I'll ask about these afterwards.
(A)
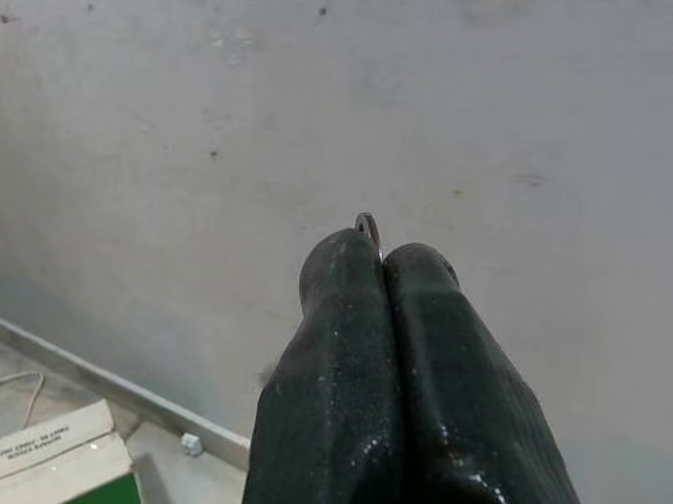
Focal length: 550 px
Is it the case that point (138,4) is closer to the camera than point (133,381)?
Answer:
Yes
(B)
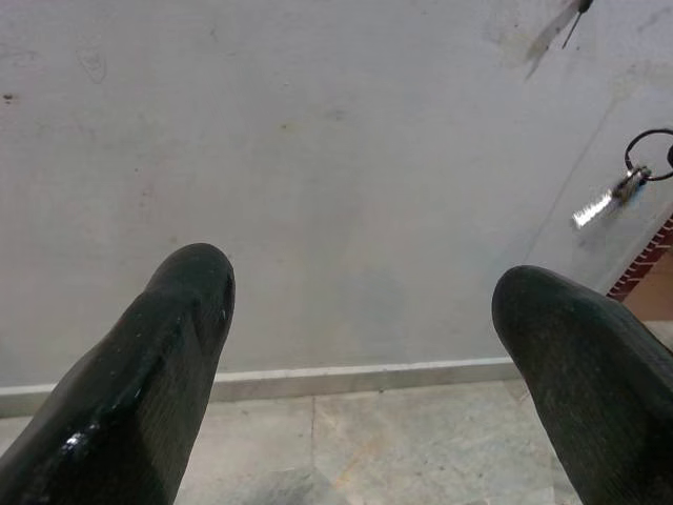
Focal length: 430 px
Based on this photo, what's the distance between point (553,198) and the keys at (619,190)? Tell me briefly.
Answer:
Straight-line distance, point (553,198) to the keys at (619,190): 155 mm.
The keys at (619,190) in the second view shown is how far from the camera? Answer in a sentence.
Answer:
The z-distance from the camera to the keys at (619,190) in the second view shown is 854 mm.
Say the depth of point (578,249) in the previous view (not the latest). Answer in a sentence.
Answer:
The distance from the camera to point (578,249) in the previous view (not the latest) is 532 mm.
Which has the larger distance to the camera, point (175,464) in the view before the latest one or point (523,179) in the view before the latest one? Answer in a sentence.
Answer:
Comparing how far point (175,464) in the view before the latest one and point (523,179) in the view before the latest one are from the camera, the farther is point (175,464) in the view before the latest one.
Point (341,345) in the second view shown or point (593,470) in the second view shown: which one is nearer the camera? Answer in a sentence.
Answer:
Of point (593,470) in the second view shown and point (341,345) in the second view shown, the one nearer the lens is point (593,470) in the second view shown.
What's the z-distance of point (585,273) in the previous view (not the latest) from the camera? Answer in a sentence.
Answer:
From the lens, point (585,273) in the previous view (not the latest) is about 540 mm away.
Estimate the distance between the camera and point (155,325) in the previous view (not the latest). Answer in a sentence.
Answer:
The camera is separated from point (155,325) in the previous view (not the latest) by 1010 mm.
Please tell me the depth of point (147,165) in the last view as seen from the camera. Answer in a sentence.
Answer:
Point (147,165) in the last view sits 604 mm from the camera.
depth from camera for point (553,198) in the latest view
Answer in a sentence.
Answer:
From where the picture was taken, point (553,198) in the latest view is about 825 mm away.
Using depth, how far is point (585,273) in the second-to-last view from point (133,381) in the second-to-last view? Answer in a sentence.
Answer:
The distance from point (585,273) in the second-to-last view to point (133,381) in the second-to-last view is 962 mm.
